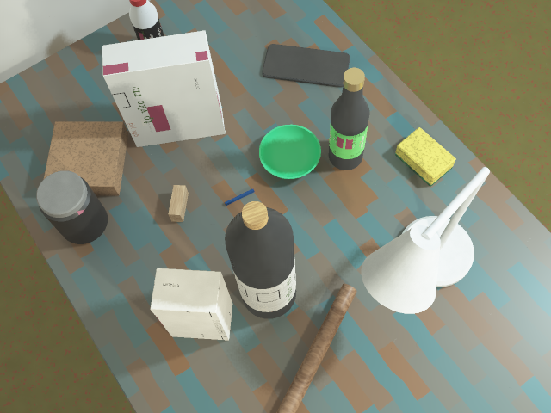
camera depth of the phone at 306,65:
1216 mm
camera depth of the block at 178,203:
1085 mm
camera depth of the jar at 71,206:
988 mm
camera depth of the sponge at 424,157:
1096 mm
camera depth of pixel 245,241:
792 mm
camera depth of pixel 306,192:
1116 mm
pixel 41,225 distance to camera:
1112 mm
